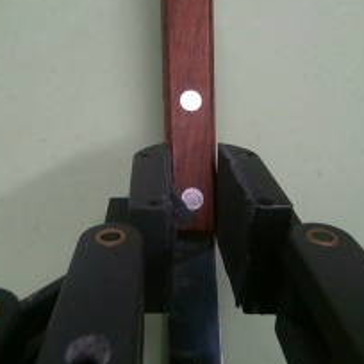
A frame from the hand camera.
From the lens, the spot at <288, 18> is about 15.2 centimeters away.
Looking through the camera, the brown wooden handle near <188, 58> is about 9.8 centimeters away.
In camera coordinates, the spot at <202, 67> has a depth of 9.9 centimeters.
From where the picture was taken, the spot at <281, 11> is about 15.2 centimeters away.
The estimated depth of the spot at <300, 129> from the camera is 14.0 centimeters.
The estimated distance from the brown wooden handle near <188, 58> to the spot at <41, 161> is 5.0 centimeters.
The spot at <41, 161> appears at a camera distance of 10.9 centimeters.
